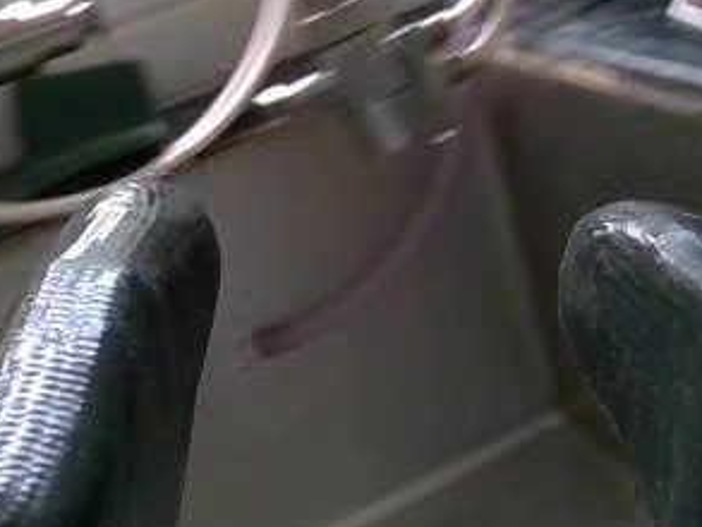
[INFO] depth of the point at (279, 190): 43.8 centimeters
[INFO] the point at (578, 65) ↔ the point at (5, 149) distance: 25.5 centimeters
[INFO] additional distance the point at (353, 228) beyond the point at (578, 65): 9.3 centimeters
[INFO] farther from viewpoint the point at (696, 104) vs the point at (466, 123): The point at (466, 123)
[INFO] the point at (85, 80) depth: 43.8 centimeters
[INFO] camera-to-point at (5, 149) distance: 43.0 centimeters
